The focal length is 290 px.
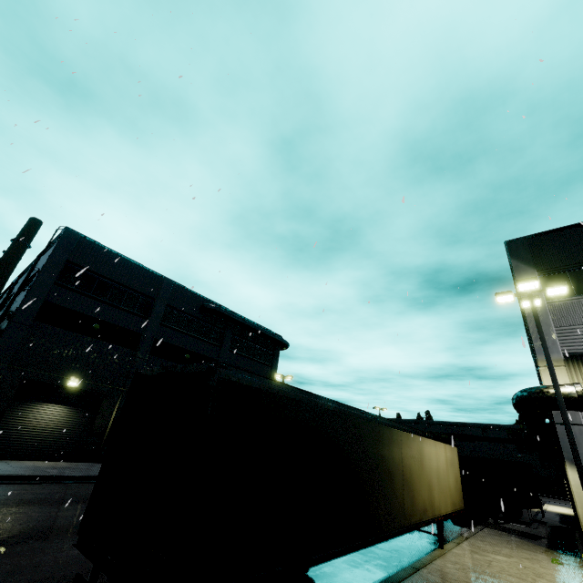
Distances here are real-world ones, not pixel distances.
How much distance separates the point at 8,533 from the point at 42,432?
13.7 m

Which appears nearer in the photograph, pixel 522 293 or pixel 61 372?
pixel 522 293

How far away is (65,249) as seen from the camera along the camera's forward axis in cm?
2114

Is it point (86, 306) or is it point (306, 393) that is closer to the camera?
point (306, 393)

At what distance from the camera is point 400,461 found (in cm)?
893

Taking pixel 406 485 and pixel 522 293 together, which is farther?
pixel 522 293

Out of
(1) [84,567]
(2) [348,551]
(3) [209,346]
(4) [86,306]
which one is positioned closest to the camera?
(2) [348,551]

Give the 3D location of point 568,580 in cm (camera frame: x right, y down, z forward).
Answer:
(876, 914, 921)

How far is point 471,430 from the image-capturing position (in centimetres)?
6044

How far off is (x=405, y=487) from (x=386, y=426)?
6.71 ft

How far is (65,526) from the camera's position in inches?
353

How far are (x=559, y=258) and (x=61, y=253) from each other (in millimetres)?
31315

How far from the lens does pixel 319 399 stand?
6375 millimetres

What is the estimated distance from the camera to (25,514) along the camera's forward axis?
953cm

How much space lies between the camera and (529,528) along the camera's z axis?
674 inches

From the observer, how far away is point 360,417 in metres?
7.52

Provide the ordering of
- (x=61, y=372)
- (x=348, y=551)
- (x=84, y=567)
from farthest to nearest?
(x=61, y=372)
(x=84, y=567)
(x=348, y=551)

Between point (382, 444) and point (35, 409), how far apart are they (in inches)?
858

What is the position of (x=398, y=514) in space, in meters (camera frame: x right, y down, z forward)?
(2.98, 6.20, 8.12)

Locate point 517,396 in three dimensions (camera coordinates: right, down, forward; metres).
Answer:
(10.74, 4.99, 13.83)

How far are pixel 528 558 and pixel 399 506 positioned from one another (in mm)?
7644

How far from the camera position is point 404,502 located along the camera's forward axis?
855 cm

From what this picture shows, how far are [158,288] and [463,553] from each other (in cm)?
2603
